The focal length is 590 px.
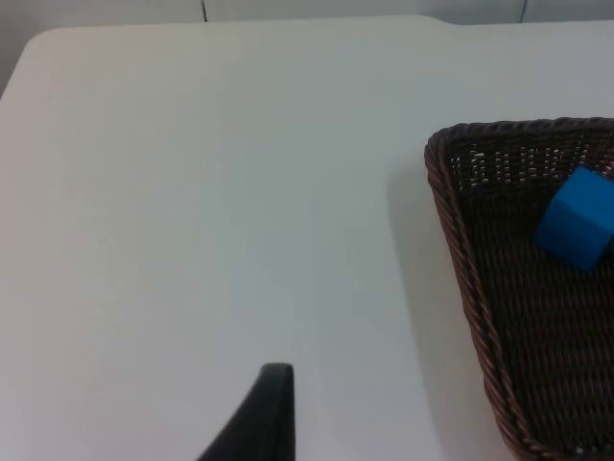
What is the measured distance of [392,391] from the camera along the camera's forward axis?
0.417 meters

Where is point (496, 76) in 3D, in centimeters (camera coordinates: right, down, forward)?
(20.6, -18.3, 65.8)

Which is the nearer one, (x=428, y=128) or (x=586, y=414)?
(x=586, y=414)

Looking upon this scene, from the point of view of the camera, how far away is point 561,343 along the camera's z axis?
434mm

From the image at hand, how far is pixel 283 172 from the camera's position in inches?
22.14

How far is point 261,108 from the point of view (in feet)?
2.059

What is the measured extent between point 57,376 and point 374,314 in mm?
238

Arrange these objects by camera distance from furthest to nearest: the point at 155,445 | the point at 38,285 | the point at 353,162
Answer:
the point at 353,162 → the point at 38,285 → the point at 155,445

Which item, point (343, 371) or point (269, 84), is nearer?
point (343, 371)

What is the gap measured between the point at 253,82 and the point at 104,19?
0.224 meters

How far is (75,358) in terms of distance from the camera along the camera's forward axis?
43.8 cm

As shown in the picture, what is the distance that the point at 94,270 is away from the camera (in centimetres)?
48.9

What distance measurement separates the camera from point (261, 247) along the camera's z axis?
50.3cm

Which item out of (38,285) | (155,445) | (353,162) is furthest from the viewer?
(353,162)

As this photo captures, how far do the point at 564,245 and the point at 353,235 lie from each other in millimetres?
169

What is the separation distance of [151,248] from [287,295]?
0.419 feet

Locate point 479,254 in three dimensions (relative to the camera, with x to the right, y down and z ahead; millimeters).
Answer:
(139, 11, 486)

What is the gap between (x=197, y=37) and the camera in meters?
0.715

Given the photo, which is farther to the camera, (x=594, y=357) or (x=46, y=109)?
(x=46, y=109)

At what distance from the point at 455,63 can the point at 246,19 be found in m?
0.264

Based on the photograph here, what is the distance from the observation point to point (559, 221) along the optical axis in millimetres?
457

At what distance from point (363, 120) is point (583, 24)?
0.333 metres

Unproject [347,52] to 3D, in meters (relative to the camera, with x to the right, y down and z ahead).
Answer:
(0.043, -0.221, 0.693)
